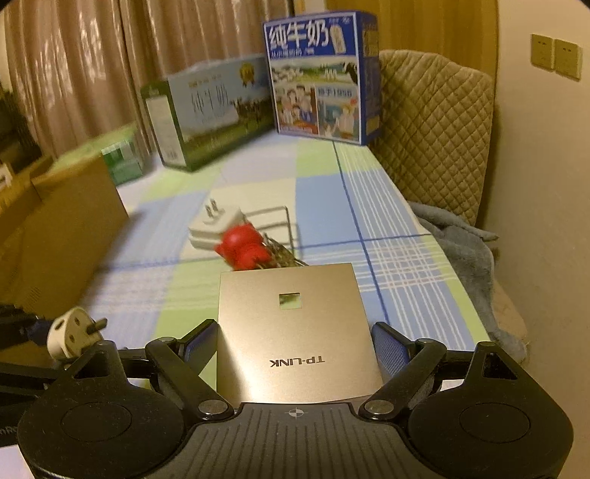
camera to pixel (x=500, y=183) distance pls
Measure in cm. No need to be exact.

Roughly 68 centimeters.

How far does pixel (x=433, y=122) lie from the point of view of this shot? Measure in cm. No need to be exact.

61 centimeters or so.

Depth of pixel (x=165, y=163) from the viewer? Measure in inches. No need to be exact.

Roughly 23 inches from the viewpoint.

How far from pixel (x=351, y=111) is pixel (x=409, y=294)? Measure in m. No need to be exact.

Roughly 0.40 meters in a straight line.

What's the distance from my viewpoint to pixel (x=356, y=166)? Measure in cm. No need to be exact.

That's 47 centimeters.

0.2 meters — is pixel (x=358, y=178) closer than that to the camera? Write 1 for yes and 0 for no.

0

